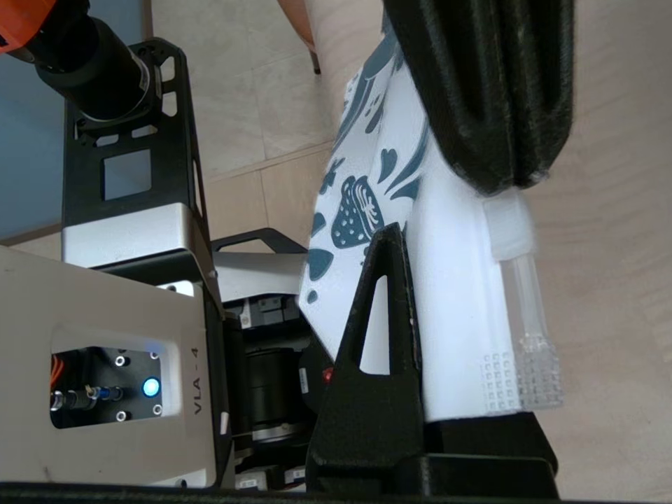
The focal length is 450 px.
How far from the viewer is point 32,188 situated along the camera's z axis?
1.138m

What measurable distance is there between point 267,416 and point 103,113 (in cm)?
56.2

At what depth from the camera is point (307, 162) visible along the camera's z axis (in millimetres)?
1254

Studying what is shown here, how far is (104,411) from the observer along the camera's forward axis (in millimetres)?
464

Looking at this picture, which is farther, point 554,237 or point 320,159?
point 320,159

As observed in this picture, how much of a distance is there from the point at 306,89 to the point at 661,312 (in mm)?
1260

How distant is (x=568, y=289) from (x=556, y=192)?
0.054 m

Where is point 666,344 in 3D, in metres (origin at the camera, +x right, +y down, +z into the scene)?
(0.159, 0.044, 0.202)

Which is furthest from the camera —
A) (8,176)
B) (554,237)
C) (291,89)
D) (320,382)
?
(291,89)

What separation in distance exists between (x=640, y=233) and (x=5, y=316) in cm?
33.4

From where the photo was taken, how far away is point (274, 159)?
1.294 meters

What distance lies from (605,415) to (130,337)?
32.1cm

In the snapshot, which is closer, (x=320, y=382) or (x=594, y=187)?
(x=594, y=187)

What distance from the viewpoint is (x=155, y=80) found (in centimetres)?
55.1

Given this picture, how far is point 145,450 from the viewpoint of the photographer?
33.7cm

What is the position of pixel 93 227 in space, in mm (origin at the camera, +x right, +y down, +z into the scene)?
(-260, -27, 504)

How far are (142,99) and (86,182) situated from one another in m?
0.115

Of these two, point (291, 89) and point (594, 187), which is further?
point (291, 89)

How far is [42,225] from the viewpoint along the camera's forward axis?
1312 millimetres

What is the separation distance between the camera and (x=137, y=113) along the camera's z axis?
1.746 feet

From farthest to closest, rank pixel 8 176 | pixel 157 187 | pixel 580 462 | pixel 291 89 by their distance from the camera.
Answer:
pixel 291 89 > pixel 8 176 > pixel 157 187 > pixel 580 462

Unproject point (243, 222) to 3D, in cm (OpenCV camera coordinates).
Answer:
(-25.0, -8.0, 126.4)

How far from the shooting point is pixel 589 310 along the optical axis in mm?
216
